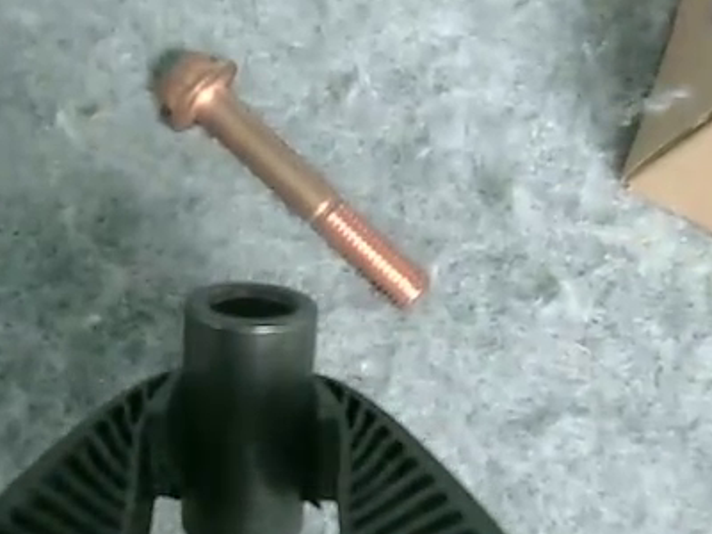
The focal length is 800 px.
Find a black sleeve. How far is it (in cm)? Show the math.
Location: (251, 351)
Endpoints: (168, 421), (318, 416)
Span in the image = sqrt((318 - 168)**2 + (421 - 416)**2) = 150 px
Real span ~ 2.2 cm
Depth = focal length * real span / span in the image = 800 * 2.2 / 150 = 11.7 cm
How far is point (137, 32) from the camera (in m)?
0.19
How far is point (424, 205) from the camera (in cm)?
18.3
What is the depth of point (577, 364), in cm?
17.6
